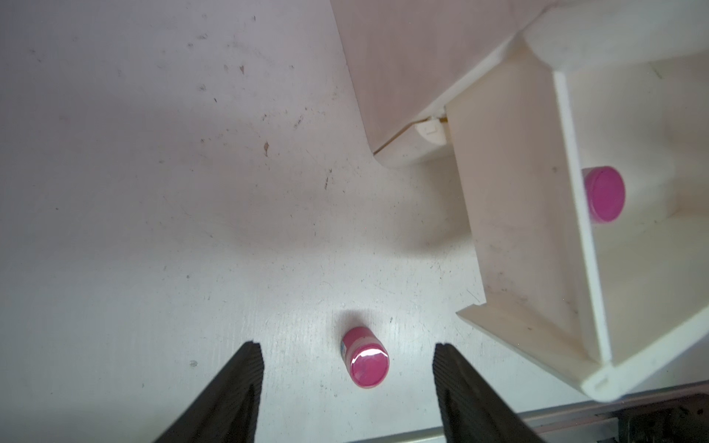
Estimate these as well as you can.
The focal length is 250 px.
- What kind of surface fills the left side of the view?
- A scuffed, whitish flat surface
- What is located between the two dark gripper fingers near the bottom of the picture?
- It is a small bottle-like container with a shiny pink top.
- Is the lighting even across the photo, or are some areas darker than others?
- The lighting is uneven, with darker, shadowy areas toward the edges and corners.
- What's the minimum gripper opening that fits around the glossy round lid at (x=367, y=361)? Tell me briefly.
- 31 mm
